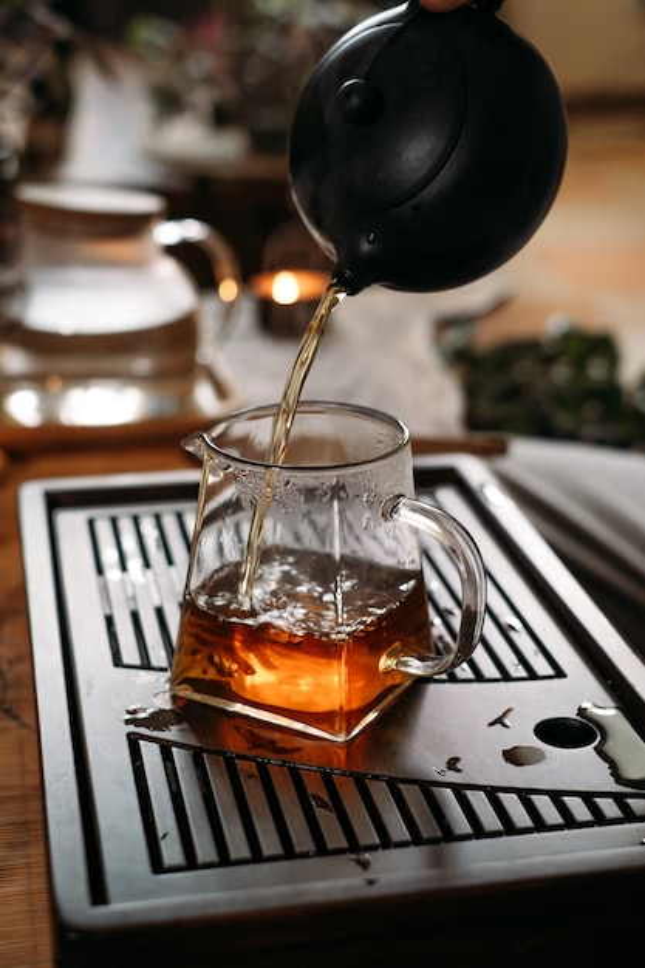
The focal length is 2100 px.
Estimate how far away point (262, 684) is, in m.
0.646
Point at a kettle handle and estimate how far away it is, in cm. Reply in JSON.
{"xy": [211, 249], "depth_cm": 108.7}
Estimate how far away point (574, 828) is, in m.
0.606
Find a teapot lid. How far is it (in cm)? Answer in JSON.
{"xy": [88, 209], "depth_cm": 107.8}
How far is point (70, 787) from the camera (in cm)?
61.4
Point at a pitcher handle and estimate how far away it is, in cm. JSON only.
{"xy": [467, 579], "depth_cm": 63.5}
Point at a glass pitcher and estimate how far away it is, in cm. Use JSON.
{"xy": [316, 574], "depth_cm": 66.0}
